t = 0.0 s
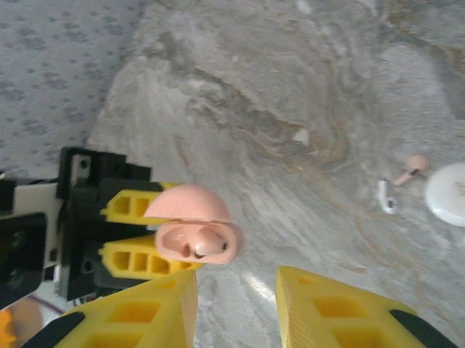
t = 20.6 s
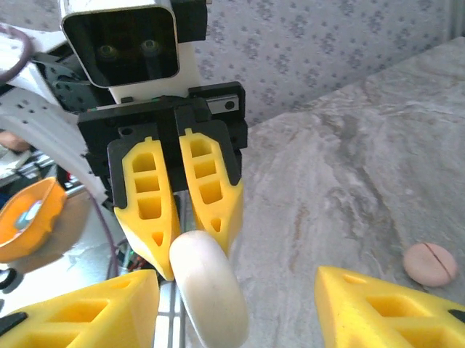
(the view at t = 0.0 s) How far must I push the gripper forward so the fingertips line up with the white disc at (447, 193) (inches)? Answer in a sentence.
Only counting the approach direction, the white disc at (447, 193) is forward of the fingertip plane by 4.6 inches.
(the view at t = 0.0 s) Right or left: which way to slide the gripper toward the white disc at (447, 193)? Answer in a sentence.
With the gripper as reference, the white disc at (447, 193) sits to the right.
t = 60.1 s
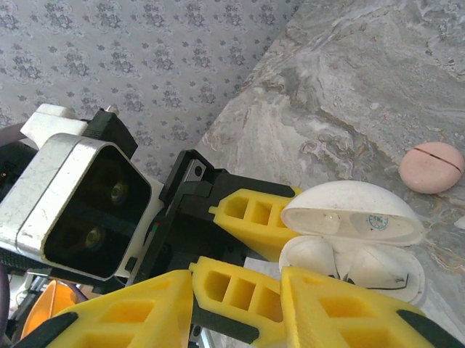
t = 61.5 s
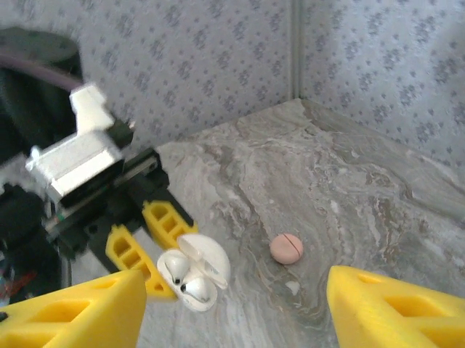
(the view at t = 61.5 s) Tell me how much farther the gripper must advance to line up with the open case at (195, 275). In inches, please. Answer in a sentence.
Only counting the approach direction, the open case at (195, 275) is forward of the fingertip plane by 2.8 inches.
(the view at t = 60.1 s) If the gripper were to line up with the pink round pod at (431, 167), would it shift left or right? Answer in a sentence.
Measured against the claw, the pink round pod at (431, 167) lies right.
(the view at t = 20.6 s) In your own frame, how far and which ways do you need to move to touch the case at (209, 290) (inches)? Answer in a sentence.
In gripper coordinates, the offset from the fingertips to the case at (209, 290) is 0.4 inches left, 0.2 inches down and 0.1 inches forward.
